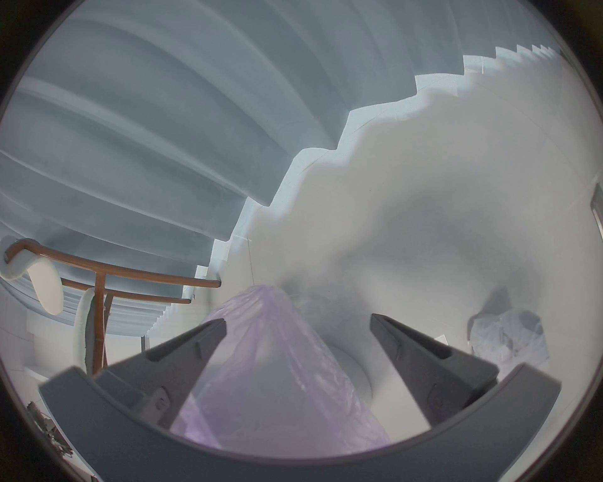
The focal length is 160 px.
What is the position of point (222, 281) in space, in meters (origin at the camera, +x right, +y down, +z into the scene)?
(-0.269, 0.138, 0.513)

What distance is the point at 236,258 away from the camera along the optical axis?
0.483 meters

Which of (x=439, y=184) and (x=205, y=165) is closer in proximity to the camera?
(x=439, y=184)

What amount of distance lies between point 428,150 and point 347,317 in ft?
1.059

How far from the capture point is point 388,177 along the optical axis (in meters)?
0.256

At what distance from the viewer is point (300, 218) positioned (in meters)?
0.358

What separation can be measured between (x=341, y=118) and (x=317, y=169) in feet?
0.427

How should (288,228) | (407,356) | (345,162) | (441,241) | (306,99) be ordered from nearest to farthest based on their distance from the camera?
(407,356), (441,241), (306,99), (345,162), (288,228)

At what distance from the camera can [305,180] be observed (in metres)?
0.375

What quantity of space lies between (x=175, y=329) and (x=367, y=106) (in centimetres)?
132.9

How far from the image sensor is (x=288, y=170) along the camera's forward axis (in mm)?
421

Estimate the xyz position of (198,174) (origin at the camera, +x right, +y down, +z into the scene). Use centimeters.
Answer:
(-26.3, -17.1, 35.3)

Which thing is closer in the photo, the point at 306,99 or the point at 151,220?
the point at 306,99

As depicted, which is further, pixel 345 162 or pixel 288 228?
pixel 288 228

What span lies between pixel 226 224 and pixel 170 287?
1.765 feet

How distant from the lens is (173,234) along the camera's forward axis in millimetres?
441

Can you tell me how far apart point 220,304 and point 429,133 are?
713 mm

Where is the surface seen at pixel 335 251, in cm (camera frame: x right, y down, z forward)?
(6.3, 1.9, 29.1)

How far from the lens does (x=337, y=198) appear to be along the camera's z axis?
312 mm

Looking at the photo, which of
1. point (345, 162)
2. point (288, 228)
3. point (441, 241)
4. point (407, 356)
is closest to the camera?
point (407, 356)

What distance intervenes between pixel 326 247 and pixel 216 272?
17.84 inches

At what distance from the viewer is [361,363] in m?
0.213

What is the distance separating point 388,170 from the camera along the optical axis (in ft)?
0.845
